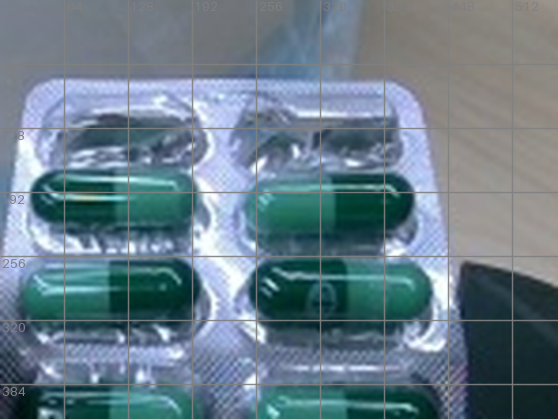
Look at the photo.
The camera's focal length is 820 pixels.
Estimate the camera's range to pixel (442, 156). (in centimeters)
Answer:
39.7
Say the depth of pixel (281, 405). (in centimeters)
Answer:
8.3
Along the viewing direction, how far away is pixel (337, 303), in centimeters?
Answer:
8.8
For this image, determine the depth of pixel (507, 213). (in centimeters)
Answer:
37.9
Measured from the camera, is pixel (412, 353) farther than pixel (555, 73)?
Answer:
No
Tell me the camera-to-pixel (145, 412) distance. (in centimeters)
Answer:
8.0
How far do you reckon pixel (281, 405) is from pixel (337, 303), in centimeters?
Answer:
1.2
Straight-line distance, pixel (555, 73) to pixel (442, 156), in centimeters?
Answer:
7.6
